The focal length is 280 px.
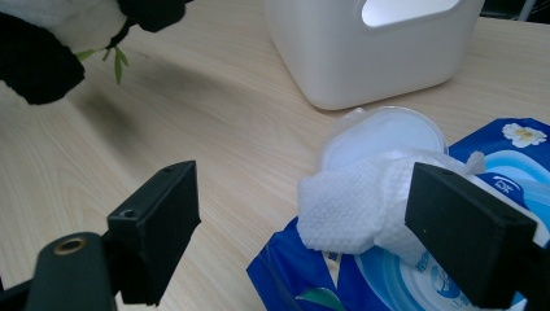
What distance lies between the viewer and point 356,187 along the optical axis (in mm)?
161

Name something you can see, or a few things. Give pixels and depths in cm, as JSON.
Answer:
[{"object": "black panda paw", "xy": [39, 64], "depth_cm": 20.4}, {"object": "bumpy white wipe", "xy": [350, 207], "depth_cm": 14.8}, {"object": "round lid", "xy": [382, 136], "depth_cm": 18.9}, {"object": "bin", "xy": [362, 58], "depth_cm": 24.4}, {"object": "pack", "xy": [415, 272], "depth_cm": 13.4}]

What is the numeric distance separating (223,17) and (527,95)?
0.50m

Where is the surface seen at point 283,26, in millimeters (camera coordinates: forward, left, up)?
(308, -10, 143)

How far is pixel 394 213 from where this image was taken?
0.425 feet

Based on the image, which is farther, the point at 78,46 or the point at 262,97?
the point at 262,97

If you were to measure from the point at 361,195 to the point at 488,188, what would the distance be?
6.0 cm

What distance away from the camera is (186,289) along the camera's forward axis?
18.6cm

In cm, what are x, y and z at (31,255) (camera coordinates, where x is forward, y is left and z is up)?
(22.4, 19.4, -8.0)

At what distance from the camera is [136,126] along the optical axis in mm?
332

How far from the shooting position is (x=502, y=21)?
378 mm

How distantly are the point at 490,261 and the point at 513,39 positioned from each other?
0.41 metres

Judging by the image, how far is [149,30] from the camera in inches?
9.92

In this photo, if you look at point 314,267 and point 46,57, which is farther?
point 46,57

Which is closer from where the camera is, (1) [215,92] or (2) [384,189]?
(2) [384,189]

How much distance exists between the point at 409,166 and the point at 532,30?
364mm

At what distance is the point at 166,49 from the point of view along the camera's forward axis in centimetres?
48.6

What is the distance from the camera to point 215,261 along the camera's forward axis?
19.7 cm
